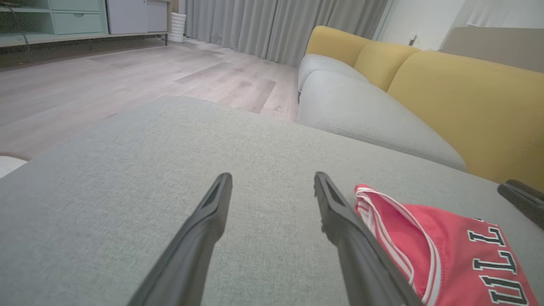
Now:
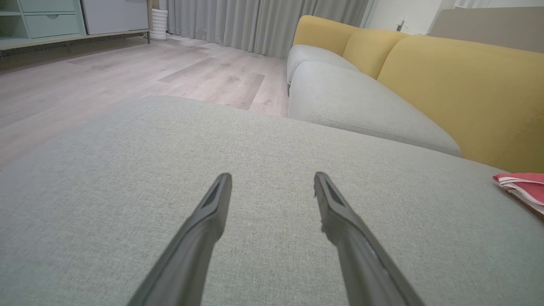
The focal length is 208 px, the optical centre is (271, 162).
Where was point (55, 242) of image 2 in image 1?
[93, 218]
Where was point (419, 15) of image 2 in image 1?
[432, 31]
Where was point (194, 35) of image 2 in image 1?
[209, 40]
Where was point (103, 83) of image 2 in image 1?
[122, 80]
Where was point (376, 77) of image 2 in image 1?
[386, 90]
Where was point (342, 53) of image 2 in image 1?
[354, 65]
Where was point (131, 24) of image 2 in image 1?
[150, 26]
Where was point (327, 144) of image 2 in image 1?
[335, 150]
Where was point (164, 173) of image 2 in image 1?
[187, 166]
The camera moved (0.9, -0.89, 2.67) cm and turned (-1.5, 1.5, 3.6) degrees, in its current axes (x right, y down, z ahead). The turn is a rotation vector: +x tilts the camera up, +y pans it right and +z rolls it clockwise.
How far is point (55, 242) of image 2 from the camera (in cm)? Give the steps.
Match in image 1: (93, 218)
Lens distortion: too large to triangulate
Depth by eye: about 17.3 cm
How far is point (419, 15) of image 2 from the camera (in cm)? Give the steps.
Match in image 1: (432, 31)
Lens distortion: too large to triangulate
Depth by eye: about 167.8 cm
